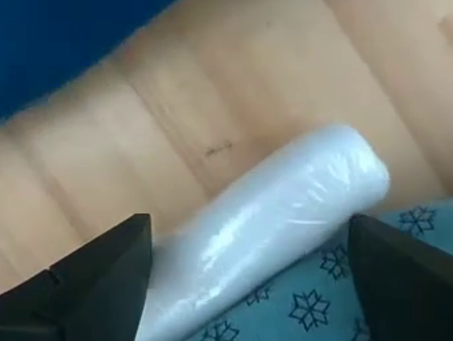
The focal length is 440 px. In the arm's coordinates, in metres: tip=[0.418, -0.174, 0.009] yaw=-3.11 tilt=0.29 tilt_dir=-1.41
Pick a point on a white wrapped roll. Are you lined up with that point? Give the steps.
White wrapped roll: pixel (290, 204)
Going straight down, the gripper lands at: (258, 229)
Gap right in the picture ≈ 0.007 m
Gap up in the picture ≈ 0.008 m
Picture right, in the arm's axes = (cos(yaw), sin(yaw)) = (cos(-3.11), sin(-3.11)) = (-1.000, -0.032)
Picture up, in the arm's axes = (-sin(yaw), cos(yaw)) = (0.032, -1.000)
Move = gap right × picture right + gap up × picture up = 0.007 × (-1.000, -0.032) + 0.008 × (0.032, -1.000) = (-0.007, -0.008) m
Goal = tip + move = (0.418, -0.174) + (-0.007, -0.008) = (0.411, -0.182) m
Length of the move = √((-0.007)² + (-0.008)²) = 0.011 m
Lined up (within 0.02 m)? 0.011 < 0.02, so yes
